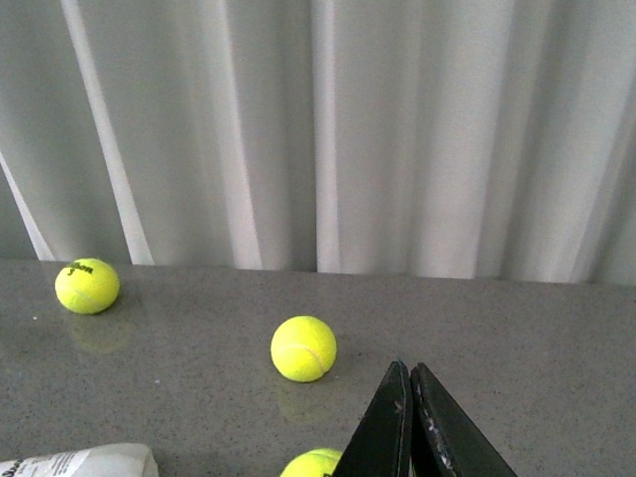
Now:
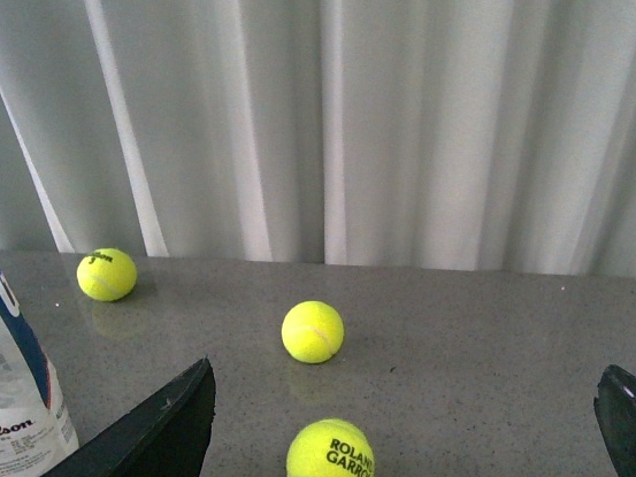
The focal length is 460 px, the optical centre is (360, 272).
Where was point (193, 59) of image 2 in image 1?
[177, 58]
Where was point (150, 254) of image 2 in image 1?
[134, 262]
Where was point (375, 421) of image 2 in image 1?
hidden
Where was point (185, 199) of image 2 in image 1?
[171, 205]
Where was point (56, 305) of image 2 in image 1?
[34, 318]
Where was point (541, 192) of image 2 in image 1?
[541, 198]
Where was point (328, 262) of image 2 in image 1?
[320, 270]
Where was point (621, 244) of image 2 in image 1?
[623, 251]
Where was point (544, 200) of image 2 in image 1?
[544, 206]
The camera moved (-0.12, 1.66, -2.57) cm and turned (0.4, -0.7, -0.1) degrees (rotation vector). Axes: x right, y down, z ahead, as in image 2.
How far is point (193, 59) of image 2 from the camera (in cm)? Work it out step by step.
Match in image 1: (177, 58)
Lens distortion: small
Corrected for the turn = (177, 58) rotated by (-0.4, 0.7, 0.1) degrees = (184, 63)
Disparity in x = 184 - 193 = -9 px, too small to triangulate
Estimated depth ~ 57.6 cm
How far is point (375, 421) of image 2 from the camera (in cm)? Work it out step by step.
Match in image 1: hidden, so can't triangulate
Estimated depth ~ 43.4 cm
